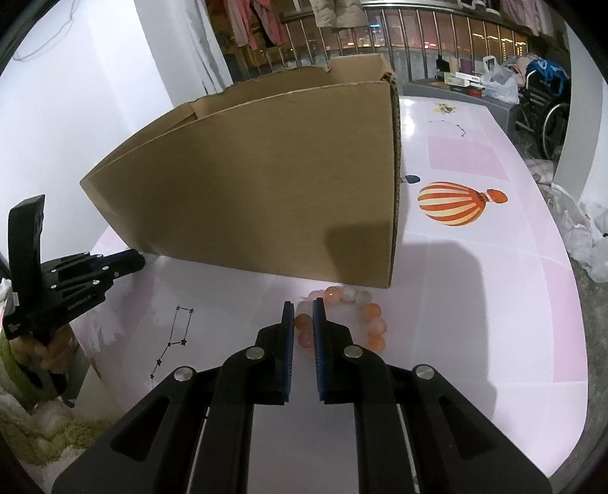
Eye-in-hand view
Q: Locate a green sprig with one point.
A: no green sprig in this image
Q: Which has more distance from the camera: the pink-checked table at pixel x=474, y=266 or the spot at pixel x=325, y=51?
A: the spot at pixel x=325, y=51
